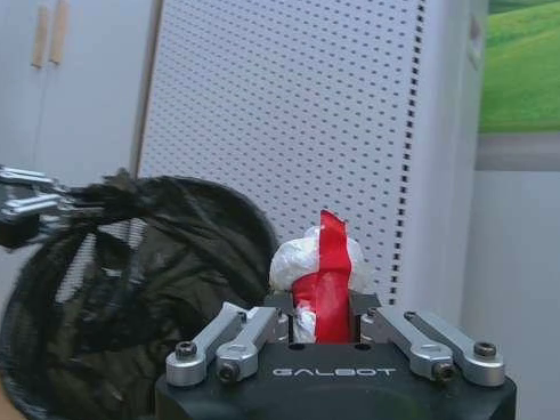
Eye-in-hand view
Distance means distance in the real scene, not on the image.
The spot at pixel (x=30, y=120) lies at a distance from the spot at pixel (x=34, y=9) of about 30.2 centimetres.
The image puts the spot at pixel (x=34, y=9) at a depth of 116.8 centimetres.
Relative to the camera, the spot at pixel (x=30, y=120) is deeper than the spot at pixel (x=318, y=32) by 50.2 centimetres.
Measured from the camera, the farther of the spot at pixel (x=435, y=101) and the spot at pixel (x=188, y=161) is the spot at pixel (x=188, y=161).
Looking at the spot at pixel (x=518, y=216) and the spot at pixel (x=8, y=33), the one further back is the spot at pixel (x=8, y=33).
